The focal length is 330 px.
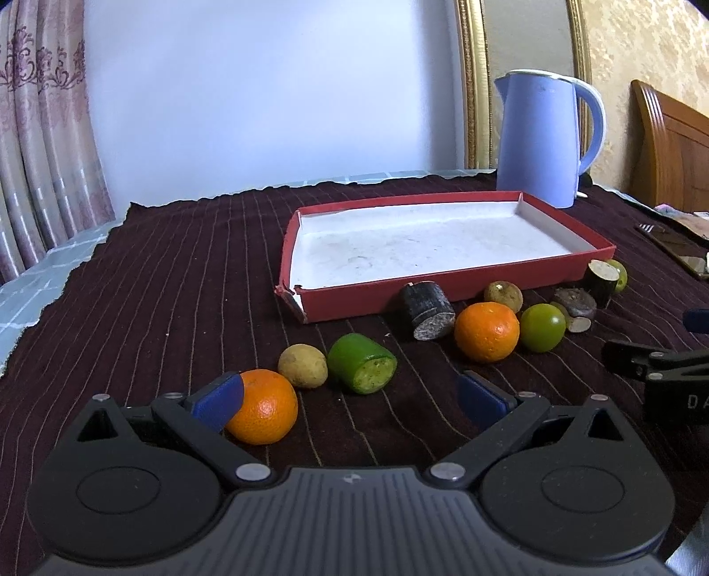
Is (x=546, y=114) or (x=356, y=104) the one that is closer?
(x=546, y=114)

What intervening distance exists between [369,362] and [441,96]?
889 mm

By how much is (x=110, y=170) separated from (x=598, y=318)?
4.397 ft

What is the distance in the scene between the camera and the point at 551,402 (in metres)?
0.161

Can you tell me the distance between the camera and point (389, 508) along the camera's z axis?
0.050 m

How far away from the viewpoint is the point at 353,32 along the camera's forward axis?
0.703 metres

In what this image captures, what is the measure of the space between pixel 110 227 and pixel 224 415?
2.400ft

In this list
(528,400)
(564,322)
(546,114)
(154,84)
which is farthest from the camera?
(154,84)

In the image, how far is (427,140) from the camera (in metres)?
0.864

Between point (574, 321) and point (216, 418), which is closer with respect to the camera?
point (216, 418)

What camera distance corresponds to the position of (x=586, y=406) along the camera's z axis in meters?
0.076

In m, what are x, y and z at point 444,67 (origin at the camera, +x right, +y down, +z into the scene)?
(0.260, -0.635, 0.742)

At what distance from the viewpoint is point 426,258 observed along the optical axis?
1.068ft

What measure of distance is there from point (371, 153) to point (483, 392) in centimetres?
90.1

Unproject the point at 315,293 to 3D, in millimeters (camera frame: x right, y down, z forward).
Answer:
(-25, -1, 226)

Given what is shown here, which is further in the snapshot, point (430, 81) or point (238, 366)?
point (430, 81)

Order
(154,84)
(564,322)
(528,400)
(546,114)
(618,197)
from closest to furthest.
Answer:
(528,400) → (564,322) → (546,114) → (618,197) → (154,84)

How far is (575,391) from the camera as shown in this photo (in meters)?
0.163

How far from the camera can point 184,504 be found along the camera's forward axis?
0.151 ft

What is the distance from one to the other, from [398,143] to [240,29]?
23.27 inches

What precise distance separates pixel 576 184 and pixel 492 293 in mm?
420

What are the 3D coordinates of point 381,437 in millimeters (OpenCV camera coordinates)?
(15, 74, 159)

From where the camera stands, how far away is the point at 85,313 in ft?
0.944
